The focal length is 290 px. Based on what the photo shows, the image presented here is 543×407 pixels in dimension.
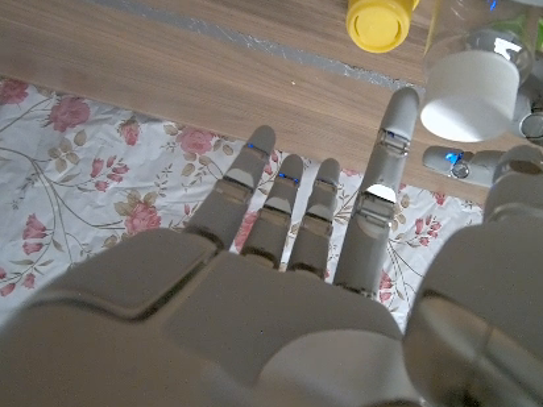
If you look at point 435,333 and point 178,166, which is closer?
point 435,333

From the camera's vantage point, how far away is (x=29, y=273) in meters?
0.529

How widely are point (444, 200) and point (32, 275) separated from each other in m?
0.704

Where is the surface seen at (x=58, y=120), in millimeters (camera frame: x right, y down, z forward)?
(-342, -127, 573)

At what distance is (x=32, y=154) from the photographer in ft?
1.842

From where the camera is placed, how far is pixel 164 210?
1.783 ft

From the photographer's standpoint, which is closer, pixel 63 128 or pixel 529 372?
pixel 529 372

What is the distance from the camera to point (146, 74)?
16.53 inches

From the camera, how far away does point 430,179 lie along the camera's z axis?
47.7 cm

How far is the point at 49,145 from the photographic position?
0.565 metres

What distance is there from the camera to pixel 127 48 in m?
0.377

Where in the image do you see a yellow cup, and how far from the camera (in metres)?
(385, 0), 0.176 metres

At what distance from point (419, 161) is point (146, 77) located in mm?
400

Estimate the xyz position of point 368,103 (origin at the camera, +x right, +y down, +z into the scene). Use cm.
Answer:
(11.5, -10.9, 32.9)

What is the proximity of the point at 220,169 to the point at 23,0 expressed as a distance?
287 mm

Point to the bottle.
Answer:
[484, 11]

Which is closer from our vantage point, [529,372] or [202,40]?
[529,372]

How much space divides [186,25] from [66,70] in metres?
0.258

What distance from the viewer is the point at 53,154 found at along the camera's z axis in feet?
1.844
